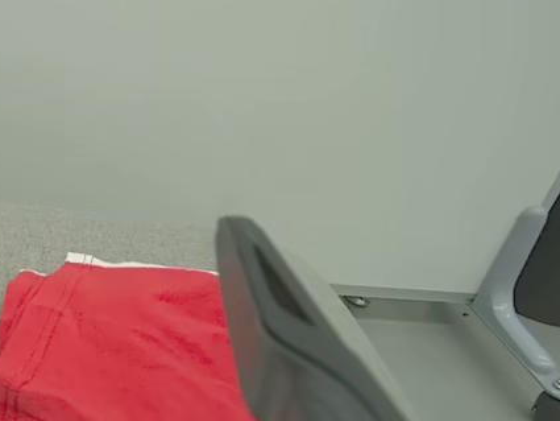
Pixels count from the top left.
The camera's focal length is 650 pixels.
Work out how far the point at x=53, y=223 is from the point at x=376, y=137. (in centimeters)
54.5 cm
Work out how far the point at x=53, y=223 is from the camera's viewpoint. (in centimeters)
43.9 cm
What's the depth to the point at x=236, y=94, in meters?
0.798 m
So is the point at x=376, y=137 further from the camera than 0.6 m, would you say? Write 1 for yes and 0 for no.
1
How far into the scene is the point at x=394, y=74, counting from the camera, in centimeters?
85.7 cm
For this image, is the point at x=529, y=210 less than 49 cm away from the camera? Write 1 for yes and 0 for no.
0
